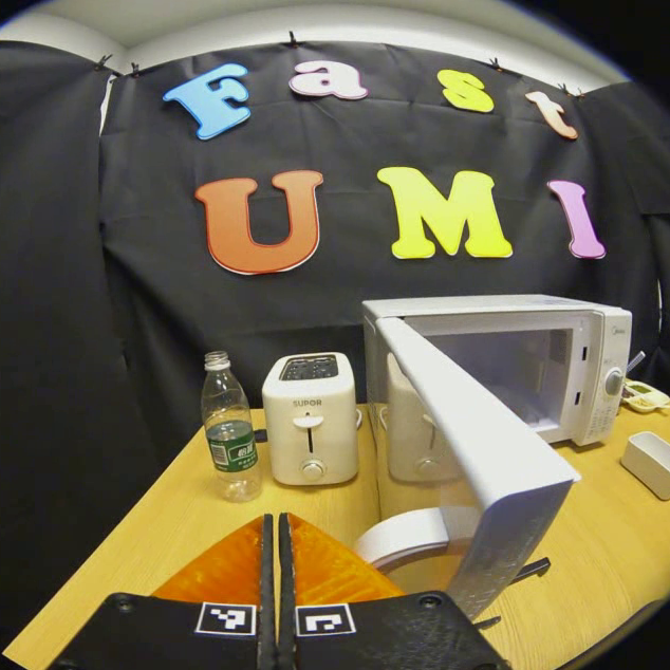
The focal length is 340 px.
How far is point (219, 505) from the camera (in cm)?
40.1
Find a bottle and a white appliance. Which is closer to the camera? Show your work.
Bottle: at (225, 407), depth ≈ 37.4 cm
White appliance: at (310, 383), depth ≈ 41.7 cm
Compare the depths: 37.4 < 41.7
Closer to the camera: bottle
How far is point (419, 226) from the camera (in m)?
0.716
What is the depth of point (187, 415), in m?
0.809
